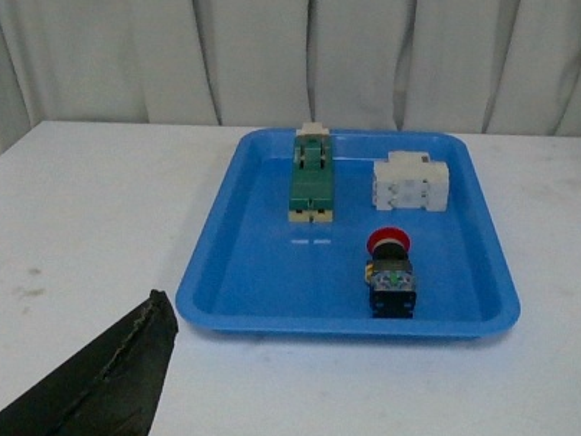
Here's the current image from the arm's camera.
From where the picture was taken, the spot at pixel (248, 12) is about sixty-six centimetres away.
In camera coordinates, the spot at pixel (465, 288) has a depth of forty-eight centimetres.
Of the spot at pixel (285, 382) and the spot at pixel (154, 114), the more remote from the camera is the spot at pixel (154, 114).
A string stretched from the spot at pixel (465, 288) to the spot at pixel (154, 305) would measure forty-three centimetres.
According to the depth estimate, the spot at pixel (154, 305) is ten centimetres from the camera.
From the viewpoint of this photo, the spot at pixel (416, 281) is fifty centimetres away.
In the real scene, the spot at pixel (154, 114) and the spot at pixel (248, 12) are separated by twenty centimetres, point to point.
